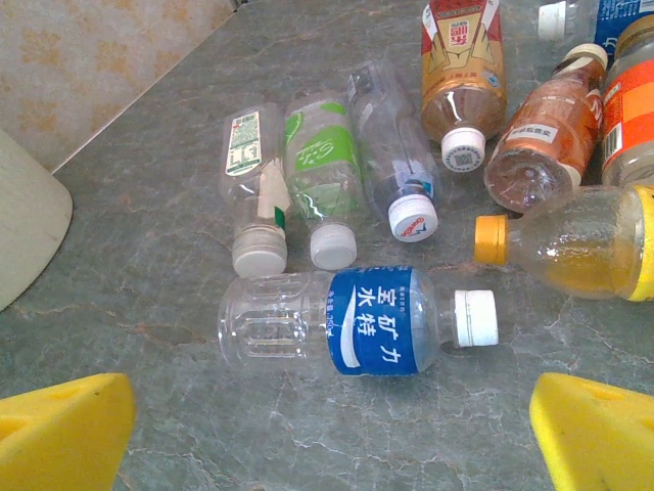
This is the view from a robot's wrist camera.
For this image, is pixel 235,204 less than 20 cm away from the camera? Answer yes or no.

No

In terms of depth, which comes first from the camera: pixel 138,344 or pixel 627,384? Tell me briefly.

Between pixel 138,344 and pixel 627,384, the one that comes first in depth is pixel 627,384.

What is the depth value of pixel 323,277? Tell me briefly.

Pixel 323,277 is at a depth of 23.9 cm.

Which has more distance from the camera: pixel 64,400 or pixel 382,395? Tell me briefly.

Of pixel 382,395 and pixel 64,400, the camera is farther from pixel 382,395.

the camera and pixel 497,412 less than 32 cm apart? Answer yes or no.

Yes

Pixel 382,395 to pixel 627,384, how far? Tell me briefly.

The Euclidean distance from pixel 382,395 to pixel 627,384 measures 13.2 cm.

